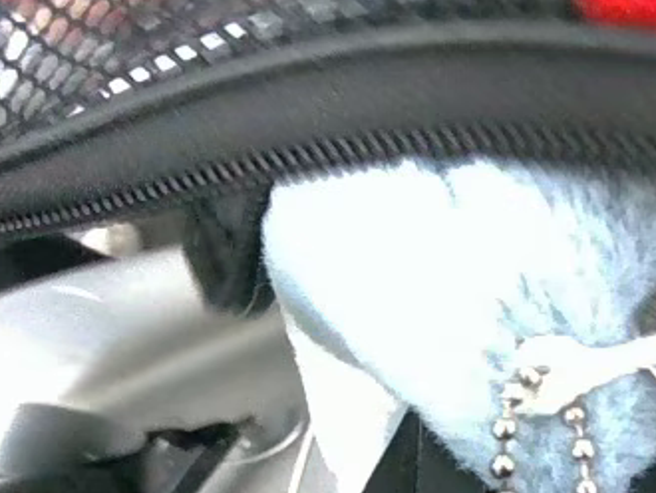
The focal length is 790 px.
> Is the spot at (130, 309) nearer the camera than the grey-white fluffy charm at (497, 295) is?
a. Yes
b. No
b
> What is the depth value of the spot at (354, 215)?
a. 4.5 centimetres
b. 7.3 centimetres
b
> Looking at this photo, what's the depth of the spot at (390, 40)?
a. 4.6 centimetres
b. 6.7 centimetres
b
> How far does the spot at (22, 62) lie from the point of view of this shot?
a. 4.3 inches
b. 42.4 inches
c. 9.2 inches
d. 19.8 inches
a
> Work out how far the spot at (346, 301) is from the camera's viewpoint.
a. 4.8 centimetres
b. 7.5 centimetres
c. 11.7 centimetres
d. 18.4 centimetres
b
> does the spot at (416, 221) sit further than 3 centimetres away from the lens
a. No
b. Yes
b
